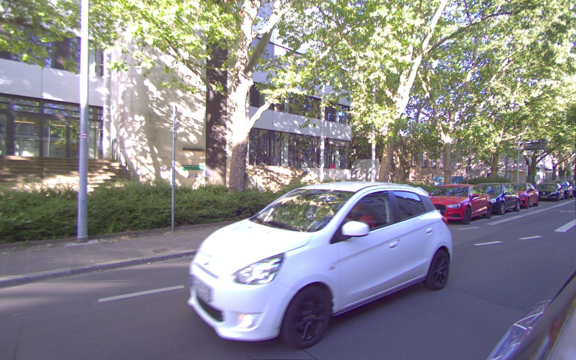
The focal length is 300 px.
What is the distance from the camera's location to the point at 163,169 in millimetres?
15629

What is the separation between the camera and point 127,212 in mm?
7635

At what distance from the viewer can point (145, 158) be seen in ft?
49.8

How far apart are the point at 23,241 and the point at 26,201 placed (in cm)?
143

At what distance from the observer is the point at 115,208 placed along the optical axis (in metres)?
7.70

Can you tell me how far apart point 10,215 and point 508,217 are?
15927 mm

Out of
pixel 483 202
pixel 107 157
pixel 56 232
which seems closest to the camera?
pixel 56 232

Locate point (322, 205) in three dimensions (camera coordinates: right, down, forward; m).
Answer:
(0.50, 0.37, 3.96)

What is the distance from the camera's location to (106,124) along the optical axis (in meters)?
14.8

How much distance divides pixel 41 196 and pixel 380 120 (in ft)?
40.4

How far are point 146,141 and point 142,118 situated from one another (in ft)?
3.75

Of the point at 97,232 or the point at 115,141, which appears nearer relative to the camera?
the point at 97,232

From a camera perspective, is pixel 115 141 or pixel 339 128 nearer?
pixel 115 141

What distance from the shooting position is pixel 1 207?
6347mm

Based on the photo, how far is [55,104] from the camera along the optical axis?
20343mm

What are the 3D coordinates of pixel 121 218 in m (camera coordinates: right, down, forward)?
(-4.14, 1.02, 7.56)

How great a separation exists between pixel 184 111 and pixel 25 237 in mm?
11087

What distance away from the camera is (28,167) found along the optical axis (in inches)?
474

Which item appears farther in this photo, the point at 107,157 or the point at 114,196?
the point at 107,157

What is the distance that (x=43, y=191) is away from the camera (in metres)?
7.59

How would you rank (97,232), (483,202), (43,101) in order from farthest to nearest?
(43,101), (483,202), (97,232)

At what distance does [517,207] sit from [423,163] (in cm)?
3619

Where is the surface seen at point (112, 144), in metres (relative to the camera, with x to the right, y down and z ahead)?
(-8.92, -1.60, 15.45)
